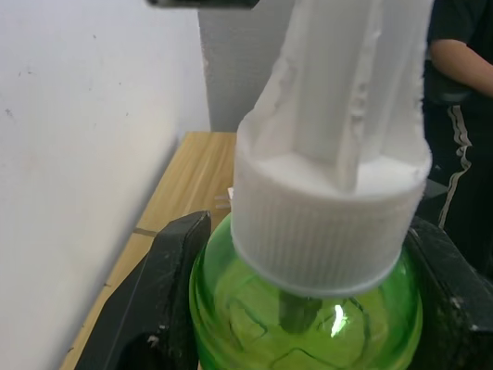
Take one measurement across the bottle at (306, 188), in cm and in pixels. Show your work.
True size: about 2.9 cm
Opposite edges: (235, 185), (421, 194)
Apparent size = sqrt((421 - 235)^2 + (194 - 185)^2) = 186 px
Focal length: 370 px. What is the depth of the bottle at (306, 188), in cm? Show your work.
Depth = focal length * true size / apparent size = 370 * 2.9 / 186 = 5.8 cm
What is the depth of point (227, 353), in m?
0.063
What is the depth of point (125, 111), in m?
0.398
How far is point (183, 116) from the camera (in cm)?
58.0
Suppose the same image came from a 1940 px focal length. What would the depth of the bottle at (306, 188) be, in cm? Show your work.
Depth = focal length * true size / apparent size = 1940 * 2.9 / 186 = 30.2 cm
